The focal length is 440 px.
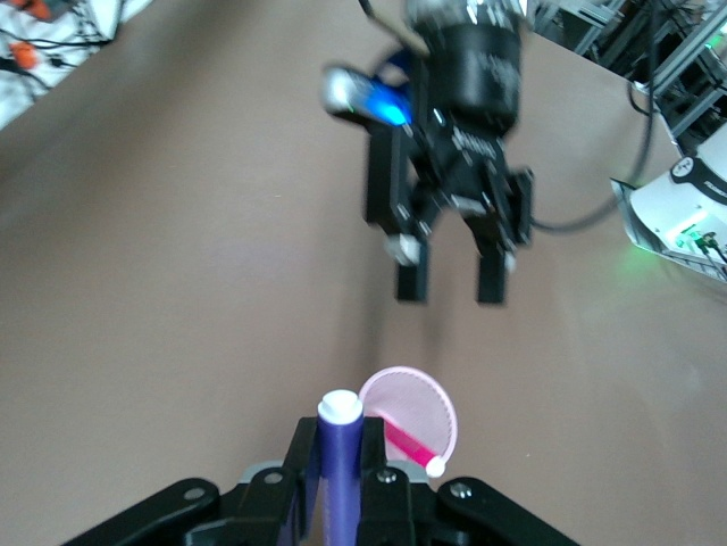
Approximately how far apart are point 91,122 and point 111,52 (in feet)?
0.50

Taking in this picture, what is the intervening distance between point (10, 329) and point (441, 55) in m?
0.43

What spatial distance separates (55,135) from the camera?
0.52m

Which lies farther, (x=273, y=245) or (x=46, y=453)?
(x=273, y=245)

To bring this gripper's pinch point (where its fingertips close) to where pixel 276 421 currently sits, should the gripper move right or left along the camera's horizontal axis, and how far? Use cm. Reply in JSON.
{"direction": "left", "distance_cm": 7.7}

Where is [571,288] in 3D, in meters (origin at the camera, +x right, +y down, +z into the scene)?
(0.323, 0.016, 0.692)

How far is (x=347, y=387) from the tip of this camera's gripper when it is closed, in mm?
310

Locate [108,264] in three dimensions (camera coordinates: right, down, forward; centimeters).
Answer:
(-26.8, -1.4, 45.3)

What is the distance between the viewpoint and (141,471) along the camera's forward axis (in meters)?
0.36

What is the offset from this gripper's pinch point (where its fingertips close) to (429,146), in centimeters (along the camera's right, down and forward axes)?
(5.1, -14.7, 12.1)

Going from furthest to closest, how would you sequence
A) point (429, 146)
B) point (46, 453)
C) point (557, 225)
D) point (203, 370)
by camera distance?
point (557, 225) > point (203, 370) > point (46, 453) > point (429, 146)

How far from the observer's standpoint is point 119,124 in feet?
1.84

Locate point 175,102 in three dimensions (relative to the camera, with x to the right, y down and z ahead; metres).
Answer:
(-0.270, -0.246, 0.616)

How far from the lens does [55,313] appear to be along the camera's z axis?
40.9cm

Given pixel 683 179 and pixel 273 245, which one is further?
pixel 683 179

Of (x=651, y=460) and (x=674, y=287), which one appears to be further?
(x=674, y=287)

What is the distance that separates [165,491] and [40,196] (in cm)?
48.8

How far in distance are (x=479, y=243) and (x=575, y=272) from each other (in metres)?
0.45

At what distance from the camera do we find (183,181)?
1.789 feet

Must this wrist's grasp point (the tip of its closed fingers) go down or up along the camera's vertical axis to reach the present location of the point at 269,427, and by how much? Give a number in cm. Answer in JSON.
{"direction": "down", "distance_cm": 8.0}

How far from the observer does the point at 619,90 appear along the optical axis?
1.28 m

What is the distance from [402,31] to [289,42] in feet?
1.95

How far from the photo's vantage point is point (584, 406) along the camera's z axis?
566 mm

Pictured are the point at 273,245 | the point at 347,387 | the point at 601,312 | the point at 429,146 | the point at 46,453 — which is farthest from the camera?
the point at 601,312

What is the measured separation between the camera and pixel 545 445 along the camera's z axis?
51.4 cm

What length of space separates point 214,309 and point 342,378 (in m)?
0.15

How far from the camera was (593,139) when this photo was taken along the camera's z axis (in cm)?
102.4
